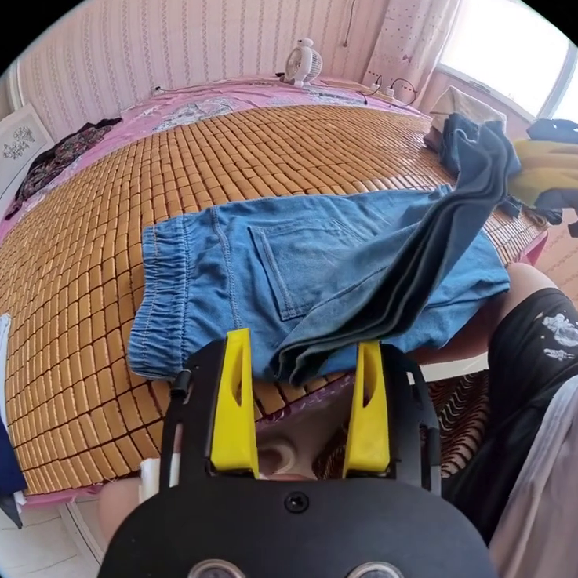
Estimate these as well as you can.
### Distance of point (183,285) from the lens? (Unit: m) No need to be exact. Digits only.
0.20

### I'm wondering how far point (161,321) is from point (405,190). (Unit: m) No need to be exact. Digits only.
0.42

### Please identify which of point (161,321) and point (311,192) is nearest the camera.
point (161,321)

